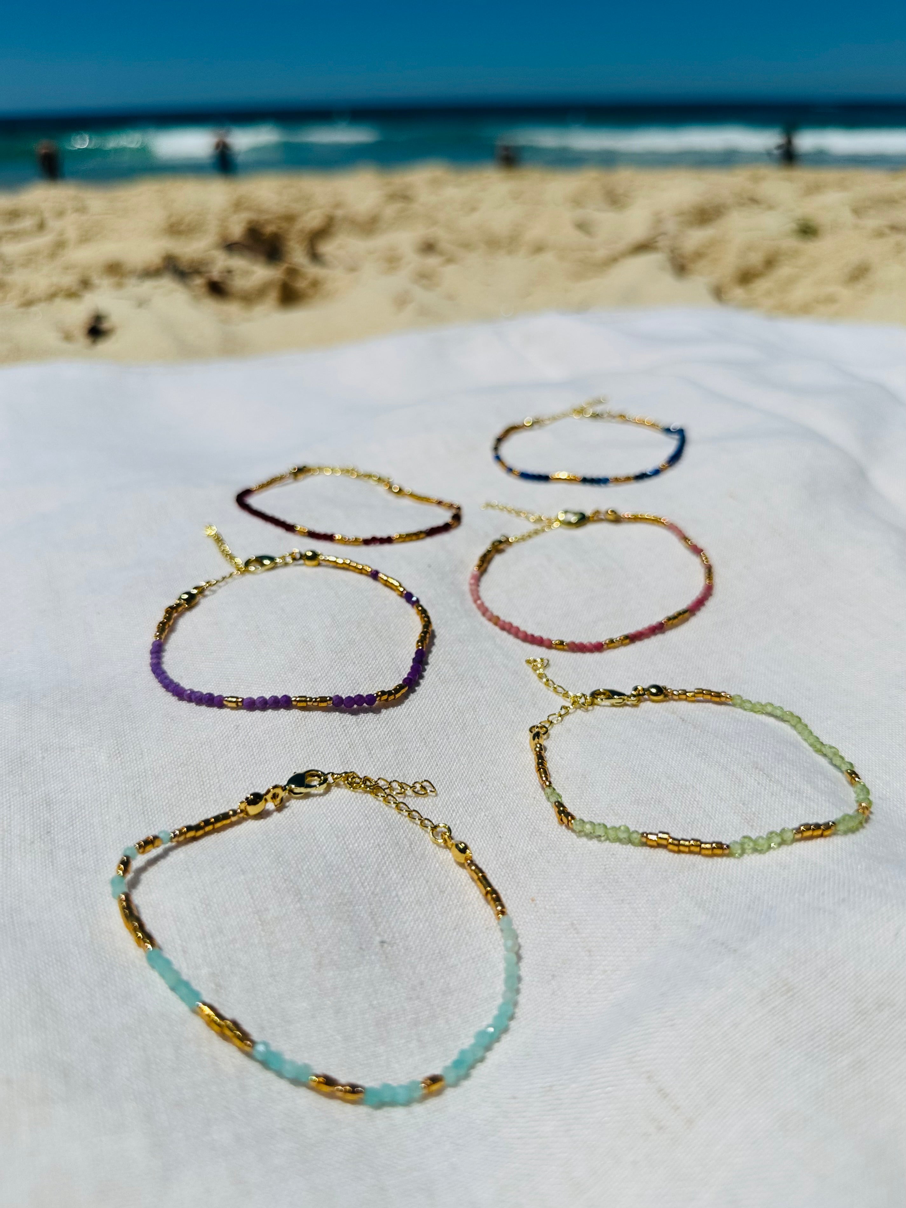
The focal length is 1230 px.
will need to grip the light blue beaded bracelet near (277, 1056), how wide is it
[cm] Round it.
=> 6 cm
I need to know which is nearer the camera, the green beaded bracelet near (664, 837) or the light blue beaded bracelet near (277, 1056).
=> the light blue beaded bracelet
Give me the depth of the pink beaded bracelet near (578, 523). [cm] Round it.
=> 29 cm
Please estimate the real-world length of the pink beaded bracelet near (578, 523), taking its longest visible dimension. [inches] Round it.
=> 2 in
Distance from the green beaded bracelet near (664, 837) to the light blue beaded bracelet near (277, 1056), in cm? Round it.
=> 7 cm
